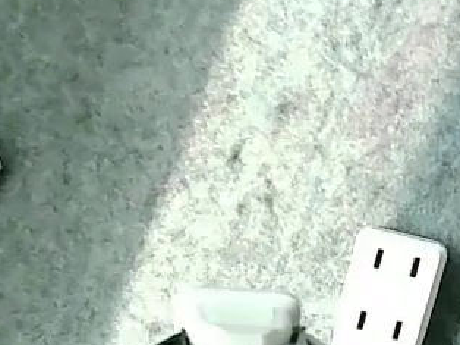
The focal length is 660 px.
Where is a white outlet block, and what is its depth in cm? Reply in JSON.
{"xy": [391, 303], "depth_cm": 21.7}
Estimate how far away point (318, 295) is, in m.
0.246
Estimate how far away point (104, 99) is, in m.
0.278
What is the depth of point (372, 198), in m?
0.239
